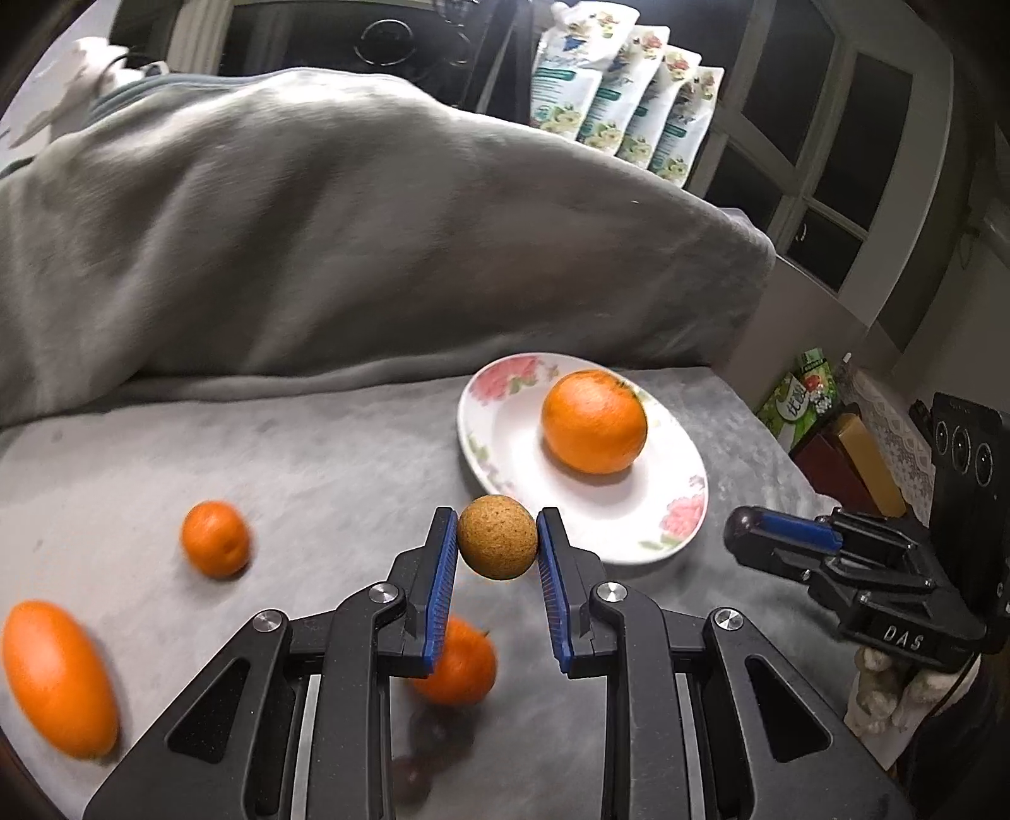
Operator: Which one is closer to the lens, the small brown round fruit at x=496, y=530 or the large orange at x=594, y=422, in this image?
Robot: the small brown round fruit
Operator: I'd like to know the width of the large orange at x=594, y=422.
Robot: 69 mm
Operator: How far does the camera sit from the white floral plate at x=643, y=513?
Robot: 235 mm
